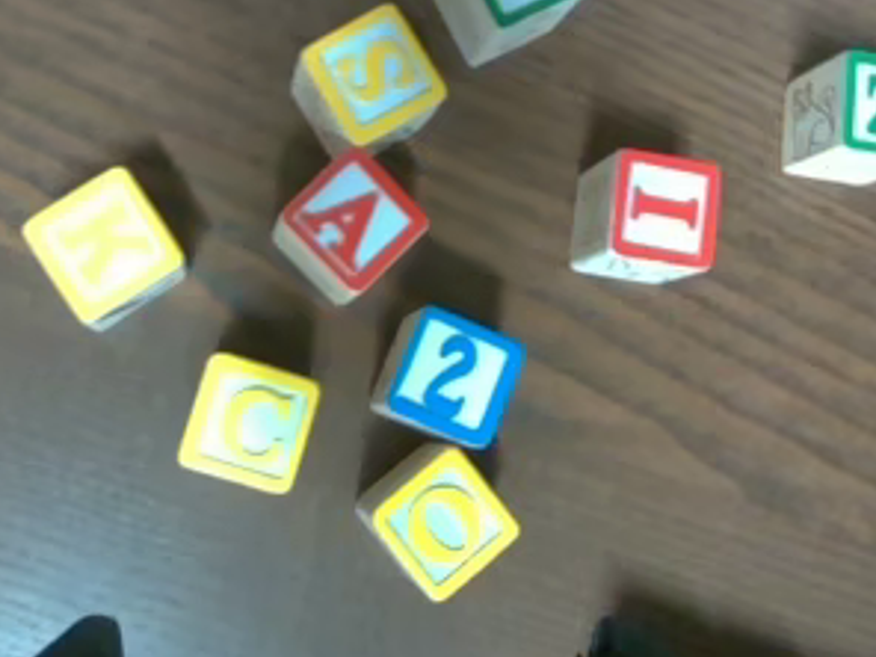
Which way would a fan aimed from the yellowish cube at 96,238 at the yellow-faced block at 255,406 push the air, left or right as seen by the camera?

right

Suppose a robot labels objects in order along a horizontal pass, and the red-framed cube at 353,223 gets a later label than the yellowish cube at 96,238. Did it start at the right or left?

left

